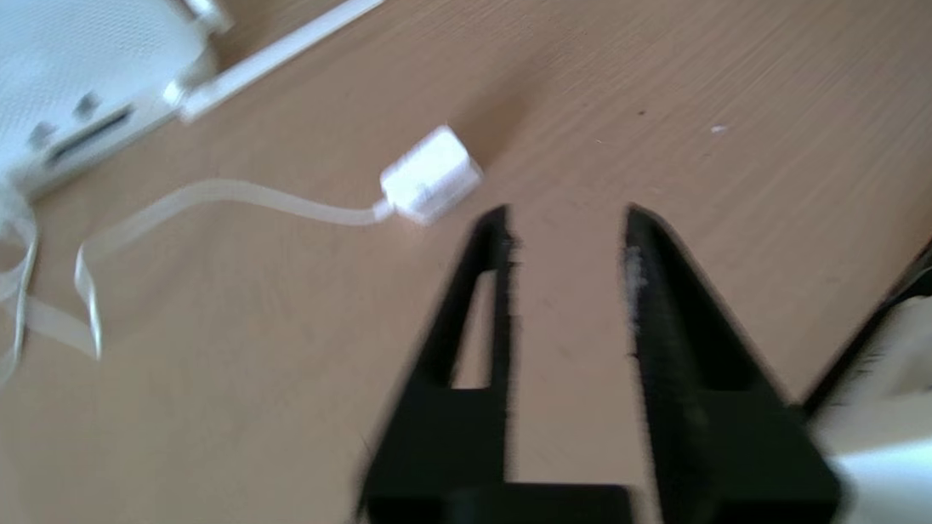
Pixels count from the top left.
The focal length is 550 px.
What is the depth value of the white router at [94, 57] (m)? approx. 0.400m
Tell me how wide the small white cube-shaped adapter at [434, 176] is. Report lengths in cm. approx. 6.2cm
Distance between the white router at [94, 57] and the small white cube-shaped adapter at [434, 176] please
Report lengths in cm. approx. 27.3cm
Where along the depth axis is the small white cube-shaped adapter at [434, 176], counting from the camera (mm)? approx. 369mm
